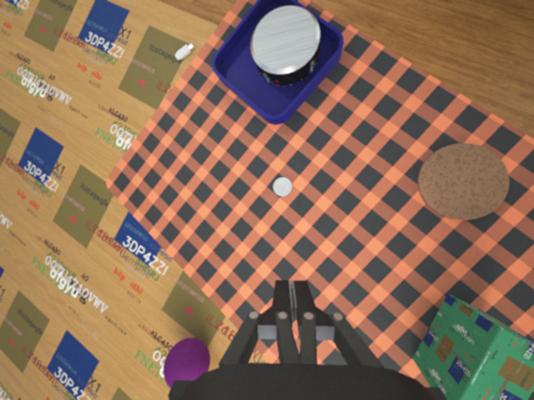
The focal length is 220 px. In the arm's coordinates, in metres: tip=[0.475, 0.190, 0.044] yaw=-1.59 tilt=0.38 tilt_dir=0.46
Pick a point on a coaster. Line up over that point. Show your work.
Coaster: at (463, 182)
Where the gripper would land: (303, 249)
Gap right in the picture ≈ 0.176 m
Gap up in the picture ≈ 0.081 m
Picture right, in the arm's axes = (cos(yaw), sin(yaw)) = (cos(-1.59), sin(-1.59)) = (-0.019, -1.000)
Picture up, in the arm's axes = (-sin(yaw), cos(yaw)) = (1.000, -0.019)
Move = gap right × picture right + gap up × picture up = 0.176 × (-0.019, -1.000) + 0.081 × (1.000, -0.019) = (0.078, -0.178) m
Target = tip + move = (0.475, 0.190) + (0.078, -0.178) = (0.553, 0.012) m
Length of the move = √(0.078² + (-0.178)²) = 0.194 m
Lined up to begin with (within 0.02 m)? 0.194 ≥ 0.02, so no
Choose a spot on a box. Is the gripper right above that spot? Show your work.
Box: at (475, 355)
Where the gripper would land: (303, 249)
Gap right in the picture ≈ 0.145 m
Gap up in the picture ≈ -0.071 m
Picture right, in the arm's axes = (cos(yaw), sin(yaw)) = (cos(-1.59), sin(-1.59)) = (-0.019, -1.000)
Picture up, in the arm's axes = (-sin(yaw), cos(yaw)) = (1.000, -0.019)
Move = gap right × picture right + gap up × picture up = 0.145 × (-0.019, -1.000) + (-0.071) × (1.000, -0.019) = (-0.074, -0.144) m
Target = tip + move = (0.475, 0.190) + (-0.074, -0.144) = (0.401, 0.046) m
Length of the move = √((-0.074)² + (-0.144)²) = 0.162 m
Lined up (within 0.02 m)? 0.162 ≥ 0.02, so no
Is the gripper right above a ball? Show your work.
Ball: at (186, 361)
Where the gripper would land: (303, 249)
Gap right in the picture ≈ -0.137 m
Gap up in the picture ≈ -0.130 m
Picture right, in the arm's axes = (cos(yaw), sin(yaw)) = (cos(-1.59), sin(-1.59)) = (-0.019, -1.000)
Picture up, in the arm's axes = (-sin(yaw), cos(yaw)) = (1.000, -0.019)
Move = gap right × picture right + gap up × picture up = -0.137 × (-0.019, -1.000) + (-0.130) × (1.000, -0.019) = (-0.127, 0.139) m
Target = tip + move = (0.475, 0.190) + (-0.127, 0.139) = (0.348, 0.329) m
Length of the move = √((-0.127)² + 0.139²) = 0.188 m
Lined up (within 0.02 m)? 0.188 ≥ 0.02, so no
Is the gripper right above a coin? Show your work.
Coin: at (282, 187)
Where the gripper would land: (303, 249)
Gap right in the picture ≈ -0.028 m
Gap up in the picture ≈ 0.081 m
Picture right, in the arm's axes = (cos(yaw), sin(yaw)) = (cos(-1.59), sin(-1.59)) = (-0.019, -1.000)
Picture up, in the arm's axes = (-sin(yaw), cos(yaw)) = (1.000, -0.019)
Move = gap right × picture right + gap up × picture up = -0.028 × (-0.019, -1.000) + 0.081 × (1.000, -0.019) = (0.082, 0.026) m
Target = tip + move = (0.475, 0.190) + (0.082, 0.026) = (0.557, 0.216) m
Length of the move = √(0.082² + 0.026²) = 0.086 m
Lined up (within 0.02 m)? 0.086 ≥ 0.02, so no
